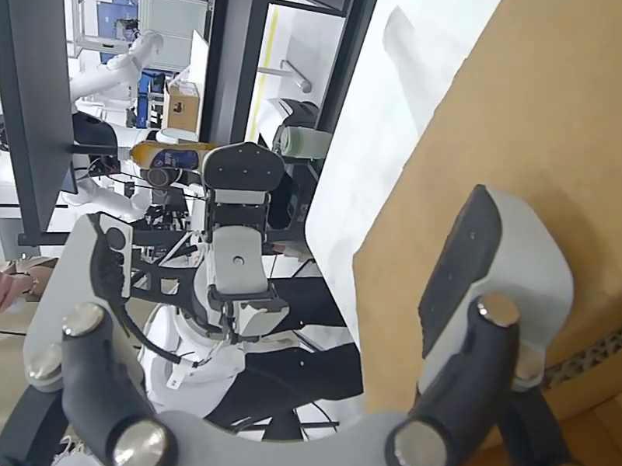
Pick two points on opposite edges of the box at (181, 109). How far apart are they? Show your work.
Actual size: about 23.4 cm
Opposite edges: (180, 129), (183, 81)
Apparent size = sqrt((183 - 180)^2 + (129 - 81)^2) = 48 px
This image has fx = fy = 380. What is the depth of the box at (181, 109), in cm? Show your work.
Distance from the camera = focal length * actual size / apparent size = 380 * 23.4 / 48 = 185.2 cm
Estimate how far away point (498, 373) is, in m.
0.066
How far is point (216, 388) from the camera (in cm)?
42.4
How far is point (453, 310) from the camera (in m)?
0.089
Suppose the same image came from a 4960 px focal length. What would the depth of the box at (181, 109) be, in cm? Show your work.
Distance from the camera = focal length * actual size / apparent size = 4960 * 23.4 / 48 = 2418.0 cm
